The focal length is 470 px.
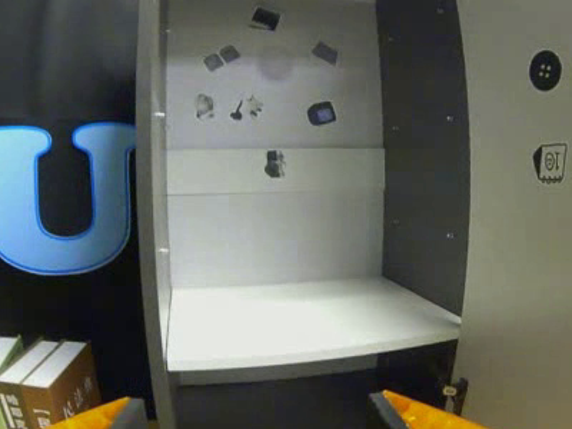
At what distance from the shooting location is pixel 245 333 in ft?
1.726

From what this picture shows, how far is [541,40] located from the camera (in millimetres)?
372

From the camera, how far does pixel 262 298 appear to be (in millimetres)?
682

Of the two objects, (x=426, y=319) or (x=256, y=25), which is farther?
(x=256, y=25)

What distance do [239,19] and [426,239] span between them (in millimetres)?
528

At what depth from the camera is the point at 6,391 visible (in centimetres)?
43.4

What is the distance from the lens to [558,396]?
34.7cm

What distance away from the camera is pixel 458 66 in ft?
1.769

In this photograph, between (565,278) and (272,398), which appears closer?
(565,278)

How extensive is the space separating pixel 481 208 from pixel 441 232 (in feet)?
0.390

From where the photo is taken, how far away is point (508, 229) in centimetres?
44.9

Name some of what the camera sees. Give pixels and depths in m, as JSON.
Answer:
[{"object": "grey cabinet", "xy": [153, 142], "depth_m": 0.402}]

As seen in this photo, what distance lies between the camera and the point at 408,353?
67.2 centimetres

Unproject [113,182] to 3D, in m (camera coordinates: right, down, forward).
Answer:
(-0.326, -0.067, 0.820)

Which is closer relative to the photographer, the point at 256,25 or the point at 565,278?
the point at 565,278

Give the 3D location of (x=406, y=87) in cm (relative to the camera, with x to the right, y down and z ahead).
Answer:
(19.8, -22.9, 69.5)

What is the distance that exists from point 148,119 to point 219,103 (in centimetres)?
36.9

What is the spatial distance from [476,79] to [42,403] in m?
0.682
